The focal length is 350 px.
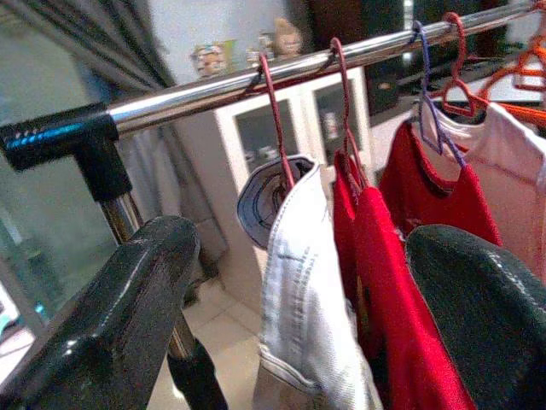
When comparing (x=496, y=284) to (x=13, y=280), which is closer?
(x=496, y=284)

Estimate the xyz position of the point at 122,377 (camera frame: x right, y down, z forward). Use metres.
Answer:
(-0.028, 0.032, 0.062)

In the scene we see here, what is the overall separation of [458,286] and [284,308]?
145mm

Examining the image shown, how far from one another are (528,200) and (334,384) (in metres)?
0.233

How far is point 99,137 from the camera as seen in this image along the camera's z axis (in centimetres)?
23.1

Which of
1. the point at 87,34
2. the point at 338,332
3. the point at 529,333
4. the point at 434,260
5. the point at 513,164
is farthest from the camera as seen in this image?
the point at 87,34

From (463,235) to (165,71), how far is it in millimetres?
1238

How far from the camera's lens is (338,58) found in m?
0.308

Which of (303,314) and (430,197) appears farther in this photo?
(430,197)

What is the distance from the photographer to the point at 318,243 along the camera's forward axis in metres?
0.227

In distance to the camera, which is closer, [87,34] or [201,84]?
[201,84]

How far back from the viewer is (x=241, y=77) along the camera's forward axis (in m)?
0.271

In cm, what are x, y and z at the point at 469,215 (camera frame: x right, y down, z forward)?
(17.4, 1.2, 30.7)

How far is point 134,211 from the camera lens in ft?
0.864

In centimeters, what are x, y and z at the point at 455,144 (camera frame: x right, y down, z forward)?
(19.2, -6.1, 36.7)

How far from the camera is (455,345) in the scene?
0.080m

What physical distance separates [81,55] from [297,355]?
1.156 meters

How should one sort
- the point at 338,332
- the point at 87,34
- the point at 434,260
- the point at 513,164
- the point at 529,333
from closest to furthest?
the point at 529,333, the point at 434,260, the point at 338,332, the point at 513,164, the point at 87,34

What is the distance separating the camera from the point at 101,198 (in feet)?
0.808

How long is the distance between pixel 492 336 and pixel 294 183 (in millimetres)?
212

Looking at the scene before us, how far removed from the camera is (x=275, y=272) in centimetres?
21.8

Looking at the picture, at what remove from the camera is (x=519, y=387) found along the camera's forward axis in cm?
6.3
